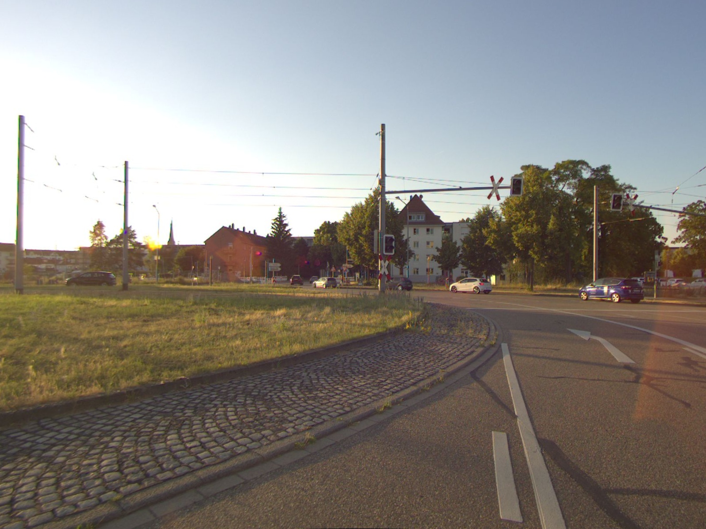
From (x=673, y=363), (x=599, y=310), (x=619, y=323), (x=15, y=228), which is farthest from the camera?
(x=15, y=228)

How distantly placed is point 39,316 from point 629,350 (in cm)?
1223

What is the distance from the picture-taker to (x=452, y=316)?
40.6 ft

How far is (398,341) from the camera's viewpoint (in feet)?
26.8

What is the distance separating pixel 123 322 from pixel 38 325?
4.70ft

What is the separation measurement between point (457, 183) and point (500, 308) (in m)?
8.72

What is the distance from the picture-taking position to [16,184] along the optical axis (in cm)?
2155

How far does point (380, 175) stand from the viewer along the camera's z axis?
2208cm

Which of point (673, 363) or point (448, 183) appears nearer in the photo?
point (673, 363)

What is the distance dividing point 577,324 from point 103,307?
12750 millimetres

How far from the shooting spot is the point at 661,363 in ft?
22.7

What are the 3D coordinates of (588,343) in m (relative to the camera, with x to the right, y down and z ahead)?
(4.87, 1.57, 8.86)

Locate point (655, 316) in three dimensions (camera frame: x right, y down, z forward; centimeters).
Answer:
(1035, 172, 1469)

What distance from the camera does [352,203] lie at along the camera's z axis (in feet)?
216

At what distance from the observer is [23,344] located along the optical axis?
21.9ft

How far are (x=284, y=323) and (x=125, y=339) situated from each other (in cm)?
323

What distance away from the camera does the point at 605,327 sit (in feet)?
37.0

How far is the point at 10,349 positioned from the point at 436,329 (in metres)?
7.71

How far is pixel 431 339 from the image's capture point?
8439 mm

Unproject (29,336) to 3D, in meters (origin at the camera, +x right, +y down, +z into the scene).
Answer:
(-5.29, 1.13, 7.19)

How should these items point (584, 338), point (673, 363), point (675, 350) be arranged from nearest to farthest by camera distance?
point (673, 363) < point (675, 350) < point (584, 338)

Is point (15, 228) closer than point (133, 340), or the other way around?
point (133, 340)

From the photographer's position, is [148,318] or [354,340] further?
[148,318]
